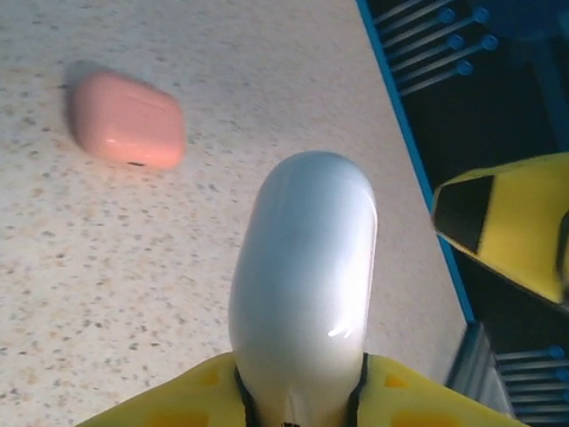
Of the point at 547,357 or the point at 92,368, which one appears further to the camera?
the point at 547,357

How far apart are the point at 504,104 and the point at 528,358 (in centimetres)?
37.4

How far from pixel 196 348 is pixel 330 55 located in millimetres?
354

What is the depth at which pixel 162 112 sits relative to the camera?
24.5 centimetres

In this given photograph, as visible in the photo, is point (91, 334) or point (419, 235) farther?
point (419, 235)

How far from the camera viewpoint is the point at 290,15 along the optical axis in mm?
440

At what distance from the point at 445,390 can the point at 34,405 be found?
0.559 feet

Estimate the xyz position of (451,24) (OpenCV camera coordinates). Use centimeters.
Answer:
(22.5, -25.5, 61.2)

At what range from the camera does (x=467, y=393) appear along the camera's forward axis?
0.56 metres

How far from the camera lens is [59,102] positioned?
0.22 m

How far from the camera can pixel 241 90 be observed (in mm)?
345

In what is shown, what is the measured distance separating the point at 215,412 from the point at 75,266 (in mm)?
163

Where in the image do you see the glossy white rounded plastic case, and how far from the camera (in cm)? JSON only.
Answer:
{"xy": [303, 288], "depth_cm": 6.2}

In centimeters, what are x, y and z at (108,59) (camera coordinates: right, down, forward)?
(-9.6, -8.4, 25.3)

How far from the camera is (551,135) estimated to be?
1.918 feet

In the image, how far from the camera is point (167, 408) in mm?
69

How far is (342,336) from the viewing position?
0.06 meters

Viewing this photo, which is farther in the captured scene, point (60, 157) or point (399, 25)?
point (399, 25)
